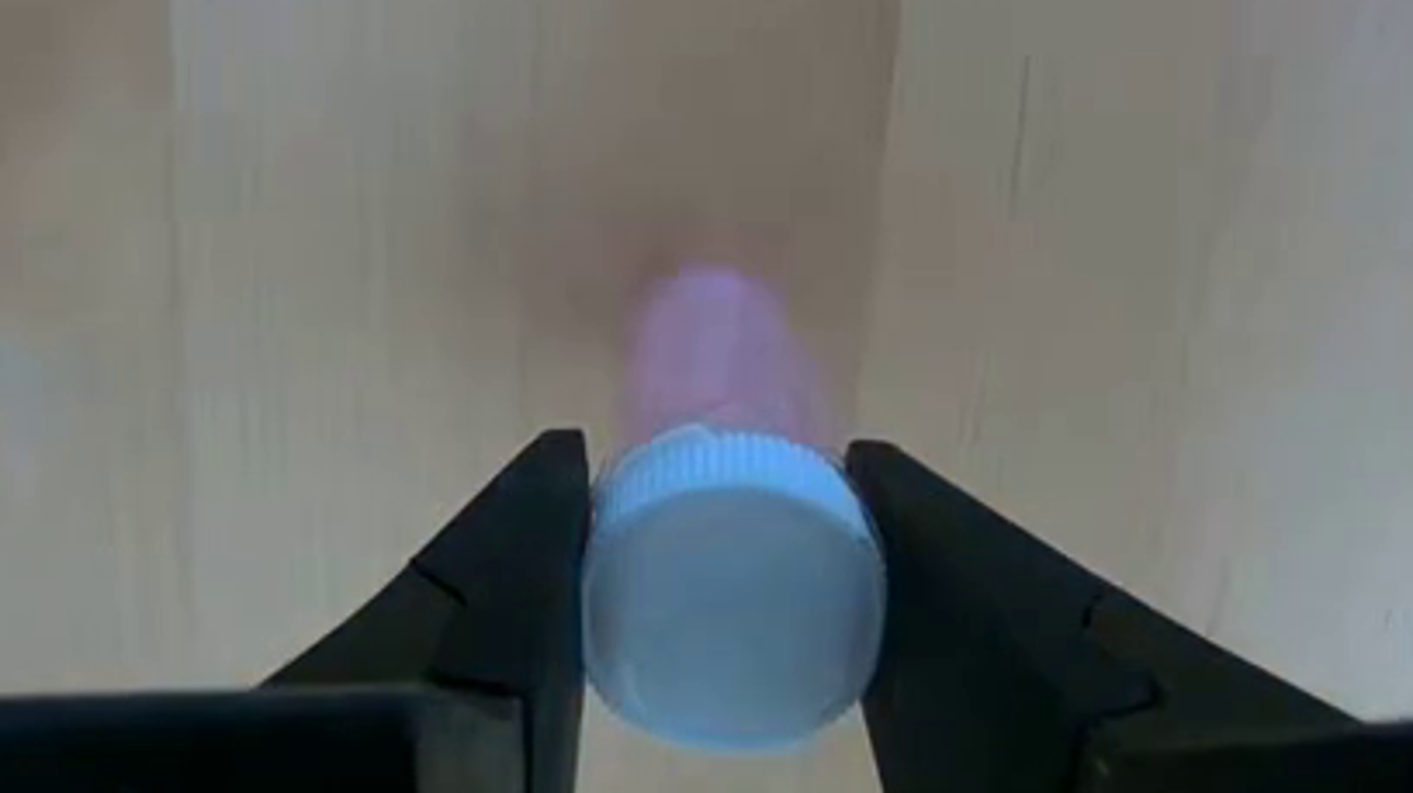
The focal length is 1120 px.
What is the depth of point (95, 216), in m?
0.147
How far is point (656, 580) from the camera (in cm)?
8.8
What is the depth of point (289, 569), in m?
0.159
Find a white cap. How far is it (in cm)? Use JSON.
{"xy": [735, 566], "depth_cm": 8.8}
